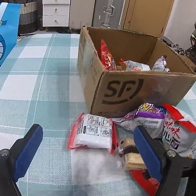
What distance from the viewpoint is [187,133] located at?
16.1cm

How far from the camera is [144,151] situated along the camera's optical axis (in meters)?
0.09

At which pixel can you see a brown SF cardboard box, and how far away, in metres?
(136, 89), 0.229 metres

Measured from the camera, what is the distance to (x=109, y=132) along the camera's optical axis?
24.0 cm

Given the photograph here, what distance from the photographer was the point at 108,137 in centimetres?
23.3

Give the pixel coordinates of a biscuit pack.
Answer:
(131, 158)

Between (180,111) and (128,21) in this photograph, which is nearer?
(180,111)

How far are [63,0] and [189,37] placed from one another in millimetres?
2698

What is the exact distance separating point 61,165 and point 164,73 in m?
0.25

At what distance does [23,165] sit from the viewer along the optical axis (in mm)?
68

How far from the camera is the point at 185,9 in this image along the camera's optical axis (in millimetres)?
2075

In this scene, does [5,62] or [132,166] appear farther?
[5,62]

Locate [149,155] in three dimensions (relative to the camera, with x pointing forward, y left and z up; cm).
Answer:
(8.1, -3.7, -4.1)

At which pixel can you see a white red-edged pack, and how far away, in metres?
[94,134], 0.230 metres

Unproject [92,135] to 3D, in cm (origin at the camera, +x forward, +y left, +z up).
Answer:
(22.7, 1.0, -6.8)

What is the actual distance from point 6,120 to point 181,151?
355mm

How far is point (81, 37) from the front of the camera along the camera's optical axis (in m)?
0.31

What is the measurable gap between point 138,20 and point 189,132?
11.080 feet

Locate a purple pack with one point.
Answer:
[147, 115]

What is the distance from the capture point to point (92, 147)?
0.23 metres

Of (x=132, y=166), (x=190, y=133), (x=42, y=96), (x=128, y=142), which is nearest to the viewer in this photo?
(x=190, y=133)
